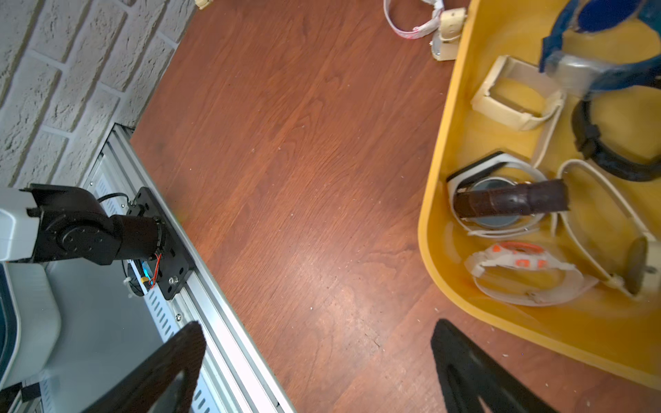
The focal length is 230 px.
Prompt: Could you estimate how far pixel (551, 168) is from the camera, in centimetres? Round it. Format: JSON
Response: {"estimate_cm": 18}

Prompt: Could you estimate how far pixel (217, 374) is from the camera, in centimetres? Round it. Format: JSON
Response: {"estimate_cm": 30}

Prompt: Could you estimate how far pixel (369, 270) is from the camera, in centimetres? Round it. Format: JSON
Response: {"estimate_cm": 24}

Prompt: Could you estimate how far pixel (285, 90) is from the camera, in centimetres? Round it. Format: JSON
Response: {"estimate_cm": 32}

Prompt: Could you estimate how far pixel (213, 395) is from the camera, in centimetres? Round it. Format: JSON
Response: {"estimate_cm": 29}

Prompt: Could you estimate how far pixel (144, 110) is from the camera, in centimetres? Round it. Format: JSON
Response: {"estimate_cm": 49}

